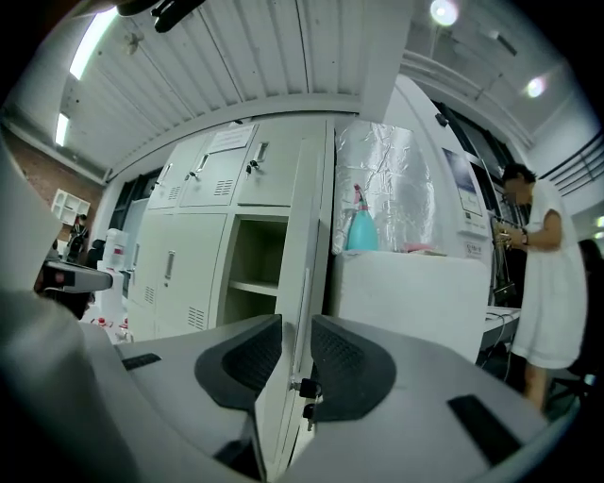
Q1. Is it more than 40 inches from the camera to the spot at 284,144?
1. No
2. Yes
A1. 1

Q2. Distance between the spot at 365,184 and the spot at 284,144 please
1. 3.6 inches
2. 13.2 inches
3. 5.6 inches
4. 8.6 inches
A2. 2

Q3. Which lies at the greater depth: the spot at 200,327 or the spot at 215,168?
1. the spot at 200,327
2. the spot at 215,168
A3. 2

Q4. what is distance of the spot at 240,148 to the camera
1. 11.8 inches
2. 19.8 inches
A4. 2

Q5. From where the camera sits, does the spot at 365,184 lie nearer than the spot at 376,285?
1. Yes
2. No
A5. 2

